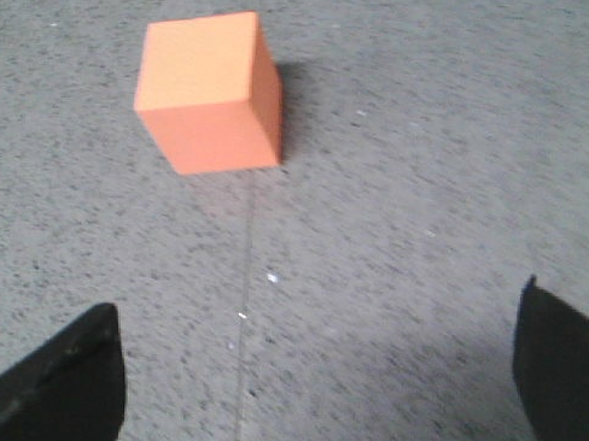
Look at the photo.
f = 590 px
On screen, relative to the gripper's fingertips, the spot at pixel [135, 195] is higher.
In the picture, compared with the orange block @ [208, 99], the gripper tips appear lower.
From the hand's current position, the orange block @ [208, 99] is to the left.
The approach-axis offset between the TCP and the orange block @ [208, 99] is 18.7 centimetres.
